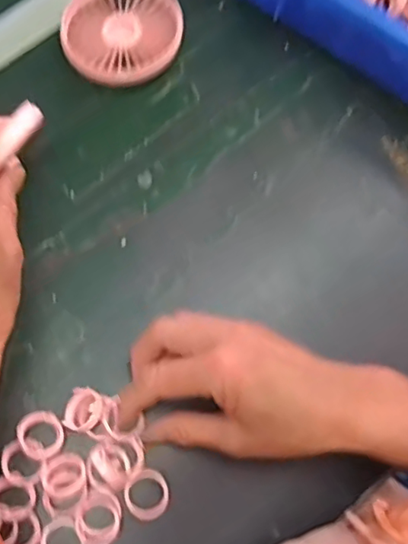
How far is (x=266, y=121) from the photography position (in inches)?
17.37

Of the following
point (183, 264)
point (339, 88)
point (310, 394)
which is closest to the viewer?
point (310, 394)

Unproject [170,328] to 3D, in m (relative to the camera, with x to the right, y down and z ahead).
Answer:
(-0.021, 0.034, 0.344)

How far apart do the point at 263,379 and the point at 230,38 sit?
282mm

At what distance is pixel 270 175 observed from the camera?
431 millimetres

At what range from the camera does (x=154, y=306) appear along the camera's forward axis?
391 millimetres

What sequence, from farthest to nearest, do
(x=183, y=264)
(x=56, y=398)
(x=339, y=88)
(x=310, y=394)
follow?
(x=339, y=88) → (x=183, y=264) → (x=56, y=398) → (x=310, y=394)

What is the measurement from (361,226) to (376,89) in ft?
0.35

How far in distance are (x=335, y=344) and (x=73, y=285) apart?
183 mm

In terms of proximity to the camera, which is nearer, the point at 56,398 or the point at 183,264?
the point at 56,398

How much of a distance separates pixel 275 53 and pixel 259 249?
0.16 m

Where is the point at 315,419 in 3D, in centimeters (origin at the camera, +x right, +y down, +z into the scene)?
(6.1, 8.1, 31.5)

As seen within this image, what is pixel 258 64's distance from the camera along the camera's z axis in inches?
18.16

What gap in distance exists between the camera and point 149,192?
0.41m

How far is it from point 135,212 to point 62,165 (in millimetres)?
64

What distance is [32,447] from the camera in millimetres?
343

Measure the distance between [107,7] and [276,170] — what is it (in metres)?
0.18

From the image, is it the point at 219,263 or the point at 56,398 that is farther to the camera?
the point at 219,263

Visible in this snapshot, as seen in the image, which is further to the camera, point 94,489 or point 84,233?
point 84,233

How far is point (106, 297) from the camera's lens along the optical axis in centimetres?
38.9

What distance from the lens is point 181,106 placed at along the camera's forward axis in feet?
1.44

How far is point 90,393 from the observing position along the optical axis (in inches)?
13.79

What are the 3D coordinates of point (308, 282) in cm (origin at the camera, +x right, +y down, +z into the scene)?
(7.2, 0.8, 40.7)
